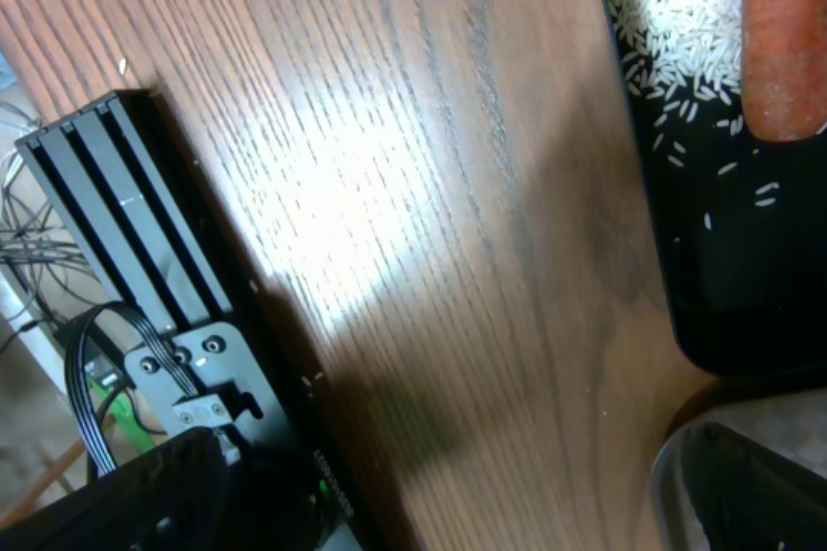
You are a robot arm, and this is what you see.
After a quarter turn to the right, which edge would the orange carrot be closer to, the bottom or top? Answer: bottom
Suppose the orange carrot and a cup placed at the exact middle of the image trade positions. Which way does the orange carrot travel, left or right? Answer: left
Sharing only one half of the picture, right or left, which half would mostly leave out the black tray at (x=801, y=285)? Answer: left
